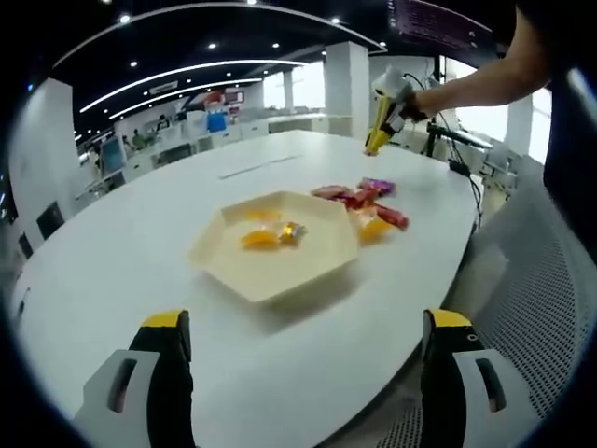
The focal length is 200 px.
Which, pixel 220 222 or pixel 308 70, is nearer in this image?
pixel 220 222

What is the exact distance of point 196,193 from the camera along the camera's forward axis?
1.488ft

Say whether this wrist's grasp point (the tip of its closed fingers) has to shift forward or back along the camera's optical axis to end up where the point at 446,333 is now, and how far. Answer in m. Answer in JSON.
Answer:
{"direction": "back", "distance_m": 0.058}

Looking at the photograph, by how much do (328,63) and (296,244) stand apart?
490.1 cm

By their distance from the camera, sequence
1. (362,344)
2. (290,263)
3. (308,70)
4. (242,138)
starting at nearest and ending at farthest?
(362,344) → (290,263) → (242,138) → (308,70)

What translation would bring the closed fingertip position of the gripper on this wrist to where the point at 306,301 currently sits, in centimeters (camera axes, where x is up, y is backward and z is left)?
(-2.6, -7.3, -0.4)

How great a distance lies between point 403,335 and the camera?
0.498ft

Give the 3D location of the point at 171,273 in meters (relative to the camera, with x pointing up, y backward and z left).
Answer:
(-0.064, -0.228, 0.190)

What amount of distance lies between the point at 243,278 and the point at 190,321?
83 mm

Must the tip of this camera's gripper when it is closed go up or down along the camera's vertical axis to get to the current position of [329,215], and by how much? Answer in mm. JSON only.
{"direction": "up", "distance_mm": 70}

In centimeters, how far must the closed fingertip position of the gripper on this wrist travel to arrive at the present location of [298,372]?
7.2

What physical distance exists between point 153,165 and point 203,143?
79.8 centimetres

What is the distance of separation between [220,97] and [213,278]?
6.18 m

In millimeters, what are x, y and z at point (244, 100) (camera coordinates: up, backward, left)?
(3674, -4644, 1739)

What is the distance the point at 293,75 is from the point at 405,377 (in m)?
6.26

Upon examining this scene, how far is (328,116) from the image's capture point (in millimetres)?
3127

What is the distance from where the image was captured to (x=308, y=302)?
0.19m

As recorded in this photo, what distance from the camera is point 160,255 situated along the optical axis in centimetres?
25.9

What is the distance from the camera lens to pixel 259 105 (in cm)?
472.3

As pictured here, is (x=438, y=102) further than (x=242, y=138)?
No

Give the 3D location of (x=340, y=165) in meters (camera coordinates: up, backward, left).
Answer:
(0.185, -0.565, -0.105)

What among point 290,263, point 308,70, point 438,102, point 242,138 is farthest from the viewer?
point 308,70

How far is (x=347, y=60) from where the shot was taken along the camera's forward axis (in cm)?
298.9

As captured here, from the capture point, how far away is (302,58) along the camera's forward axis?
13.391 ft

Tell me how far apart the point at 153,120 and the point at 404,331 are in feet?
22.60

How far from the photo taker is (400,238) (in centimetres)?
27.2
